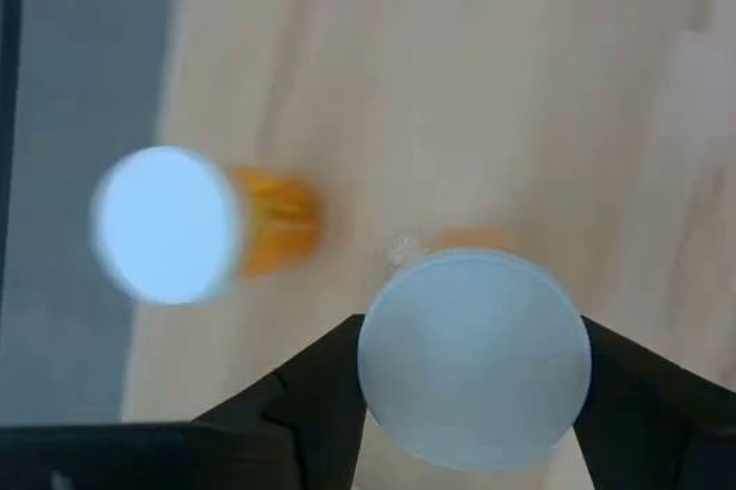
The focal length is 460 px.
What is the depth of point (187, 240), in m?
0.198
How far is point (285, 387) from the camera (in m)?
0.069
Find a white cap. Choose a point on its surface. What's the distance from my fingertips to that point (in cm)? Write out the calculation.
Where the fingertips would meet: at (460, 337), depth: about 11.0 cm
White cap: at (384, 419), depth: about 9.1 cm
Forward = object depth - fingertip depth = 9.1 - 11.0 = -1.9 cm
Right of the fingertips: about -1.7 cm
Down from the fingertips: about 1.3 cm
Straight-line distance = sqrt(forward^2 + right^2 + down^2) = sqrt((-1.9)^2 + (-1.7)^2 + 1.3^2) = 2.9 cm
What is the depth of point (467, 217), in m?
0.320
